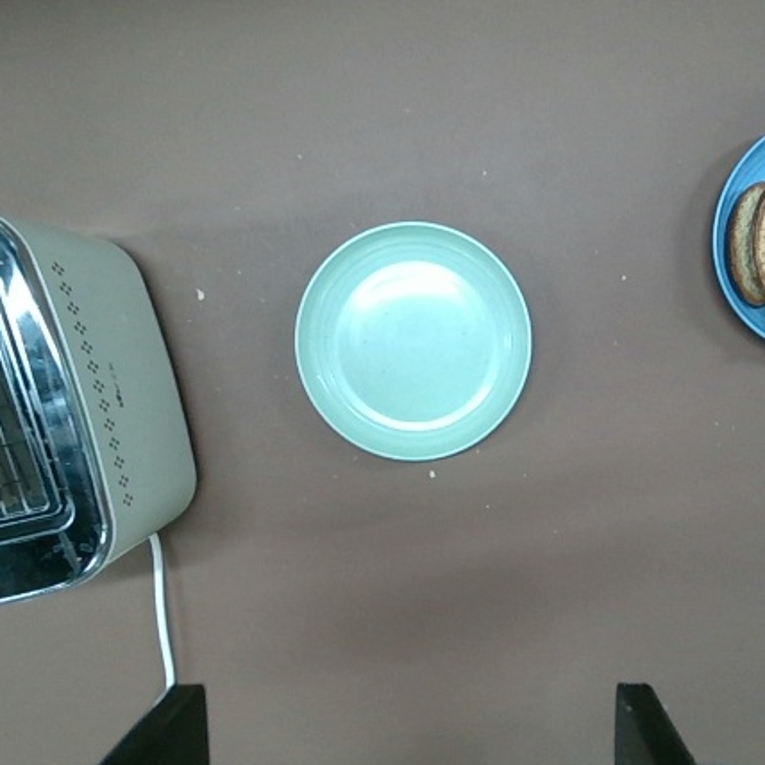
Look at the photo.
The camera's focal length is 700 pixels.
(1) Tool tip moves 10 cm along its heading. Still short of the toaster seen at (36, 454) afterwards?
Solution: yes
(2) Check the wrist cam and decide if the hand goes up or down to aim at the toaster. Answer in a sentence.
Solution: In the camera picture, the vertical way to aim at the toaster is up.
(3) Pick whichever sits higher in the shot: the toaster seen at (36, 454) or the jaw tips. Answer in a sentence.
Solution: In the shot, the toaster seen at (36, 454) appears higher than the jaw tips.
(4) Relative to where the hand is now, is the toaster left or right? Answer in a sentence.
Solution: With the gripper as reference, the toaster sits to the left.
